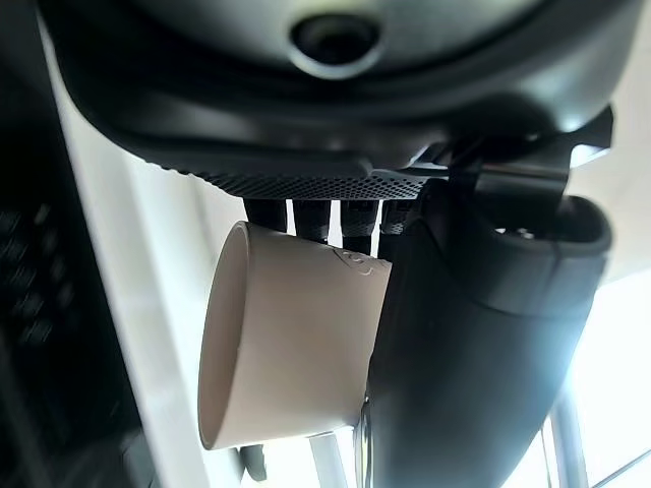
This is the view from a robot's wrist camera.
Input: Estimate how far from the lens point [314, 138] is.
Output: roughly 5.6 centimeters
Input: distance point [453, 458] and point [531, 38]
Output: roughly 8.5 centimeters
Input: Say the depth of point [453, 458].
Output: roughly 7.4 centimeters
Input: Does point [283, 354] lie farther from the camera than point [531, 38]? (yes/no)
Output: yes
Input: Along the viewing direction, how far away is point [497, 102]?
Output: roughly 4.8 centimeters
